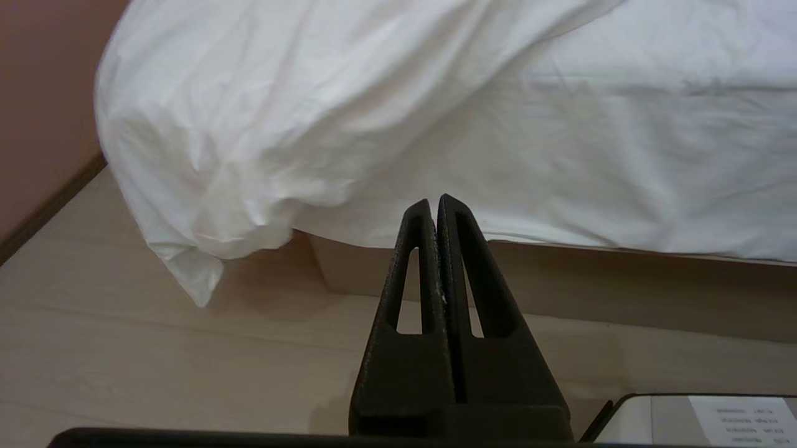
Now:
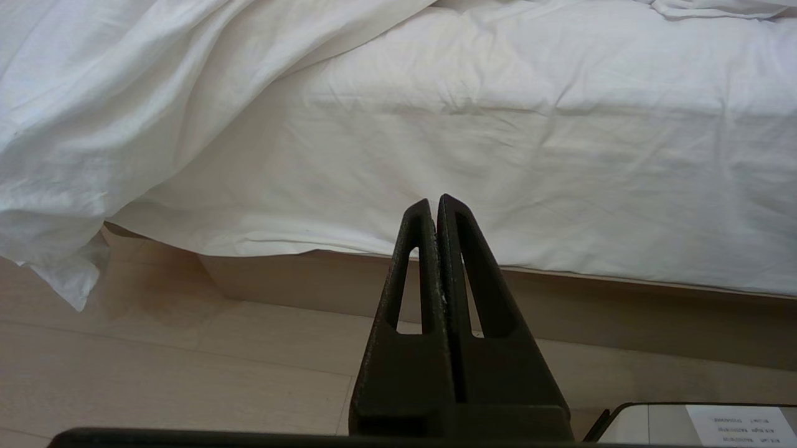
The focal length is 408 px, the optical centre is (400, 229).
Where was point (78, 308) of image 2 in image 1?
[200, 304]
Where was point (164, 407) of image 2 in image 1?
[287, 404]
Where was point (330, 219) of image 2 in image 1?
[506, 208]
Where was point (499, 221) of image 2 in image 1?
[705, 208]
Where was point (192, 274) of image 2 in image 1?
[291, 268]
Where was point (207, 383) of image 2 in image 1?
[328, 378]
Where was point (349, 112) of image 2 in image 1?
[572, 94]
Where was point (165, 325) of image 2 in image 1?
[273, 320]
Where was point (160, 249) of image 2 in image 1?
hidden
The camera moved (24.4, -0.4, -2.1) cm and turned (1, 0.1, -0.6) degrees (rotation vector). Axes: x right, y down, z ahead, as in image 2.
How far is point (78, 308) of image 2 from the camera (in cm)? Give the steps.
Same point in image 1: (200, 304)
Lens distortion: small
With the camera's turn undone = (200, 304) rotated by (-1, -0.1, 0.6) degrees = (198, 309)
Disparity in x = 198 − 78 = 120 px
Pixels from centre = 198 − 400 = -202 px
Depth = (focal length × move right − pixels from centre × move ahead) ÷ disparity = (408 × 24.4 − (-202) × (-2.1)) ÷ 120 = (9955.2 − 424.2) ÷ 120 = 9531 ÷ 120 = 79.4 cm
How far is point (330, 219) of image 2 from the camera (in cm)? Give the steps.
Same point in image 1: (506, 208)
Lens distortion: small
With the camera's turn undone = (506, 208) rotated by (-1, -0.1, 0.6) degrees = (505, 216)
Disparity in x = 505 − 330 = 175 px
Pixels from centre = 505 − 400 = 105 px
Depth = (focal length × move right − pixels from centre × move ahead) ÷ disparity = (408 × 24.4 − 105 × (-2.1)) ÷ 175 = (9955.2 − (-220.5)) ÷ 175 = 10175.7 ÷ 175 = 58.1 cm
